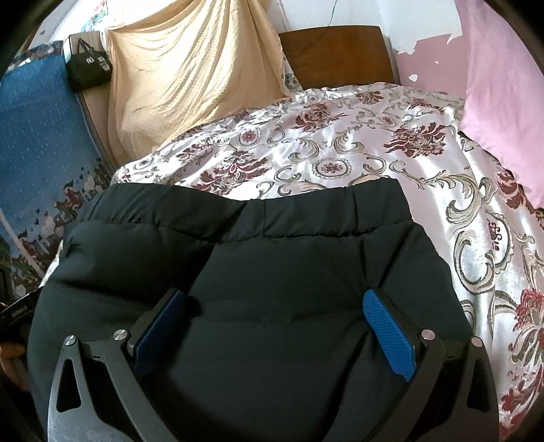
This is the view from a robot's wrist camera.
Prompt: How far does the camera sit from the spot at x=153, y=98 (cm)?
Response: Looks like 86.9 cm.

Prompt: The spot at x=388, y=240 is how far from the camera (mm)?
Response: 135 mm.

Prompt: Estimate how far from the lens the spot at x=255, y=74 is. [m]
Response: I'd say 0.997 m.

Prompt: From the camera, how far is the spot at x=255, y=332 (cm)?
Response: The depth is 10.1 cm.

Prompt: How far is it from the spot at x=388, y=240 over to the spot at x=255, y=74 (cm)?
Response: 128.5 cm or so.

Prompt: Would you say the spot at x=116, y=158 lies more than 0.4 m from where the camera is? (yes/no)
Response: Yes

